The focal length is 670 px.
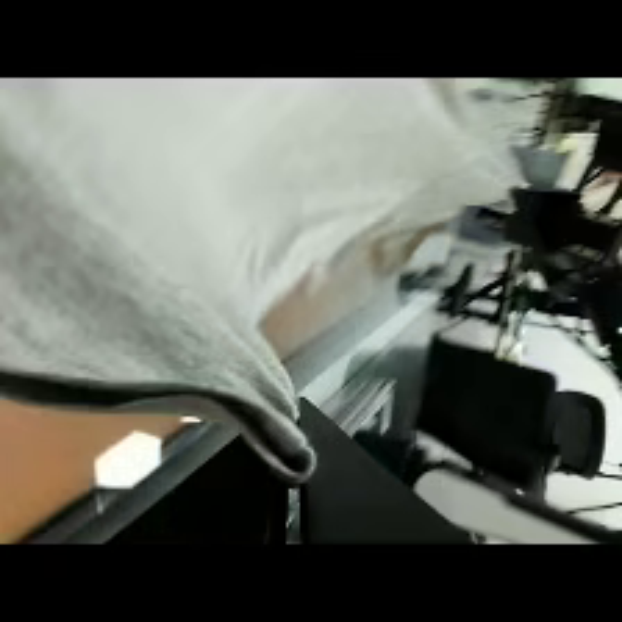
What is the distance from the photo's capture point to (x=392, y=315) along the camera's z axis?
2.994 ft

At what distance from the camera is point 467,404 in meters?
2.045

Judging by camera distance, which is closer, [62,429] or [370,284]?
[62,429]

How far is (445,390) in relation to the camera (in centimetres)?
208.0

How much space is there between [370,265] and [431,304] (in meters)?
0.413

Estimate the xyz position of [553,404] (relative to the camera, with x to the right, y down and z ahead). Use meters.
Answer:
(0.742, 0.232, 1.874)

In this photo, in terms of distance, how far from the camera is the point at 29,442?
330 millimetres

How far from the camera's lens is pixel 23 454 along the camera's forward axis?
32.9cm

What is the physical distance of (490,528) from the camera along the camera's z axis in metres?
0.694

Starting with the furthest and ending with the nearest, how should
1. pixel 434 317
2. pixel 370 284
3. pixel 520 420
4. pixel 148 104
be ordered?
1. pixel 520 420
2. pixel 434 317
3. pixel 370 284
4. pixel 148 104

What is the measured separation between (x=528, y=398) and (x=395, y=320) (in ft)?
3.760

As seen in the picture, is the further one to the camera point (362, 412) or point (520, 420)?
point (520, 420)

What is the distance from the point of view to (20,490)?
1.095 feet

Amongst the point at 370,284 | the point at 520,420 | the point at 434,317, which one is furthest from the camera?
the point at 520,420

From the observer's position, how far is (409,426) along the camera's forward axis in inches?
48.34

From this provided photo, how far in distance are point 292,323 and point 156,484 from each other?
0.687ft

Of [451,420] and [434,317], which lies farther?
[451,420]

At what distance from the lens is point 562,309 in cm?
249.5

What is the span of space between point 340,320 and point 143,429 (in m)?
0.346

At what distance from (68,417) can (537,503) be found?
1.717 feet

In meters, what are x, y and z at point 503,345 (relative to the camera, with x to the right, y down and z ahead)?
(0.861, 0.097, 2.682)

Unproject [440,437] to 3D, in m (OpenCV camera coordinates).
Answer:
(0.476, 0.368, 2.116)

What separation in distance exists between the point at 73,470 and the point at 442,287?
3.010 feet
